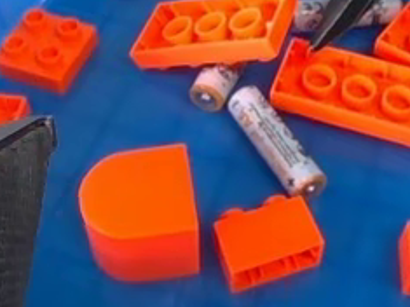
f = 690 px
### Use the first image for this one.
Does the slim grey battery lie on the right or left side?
Right.

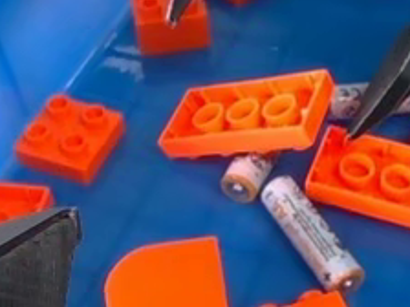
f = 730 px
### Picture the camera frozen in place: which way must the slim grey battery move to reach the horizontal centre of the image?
Left.

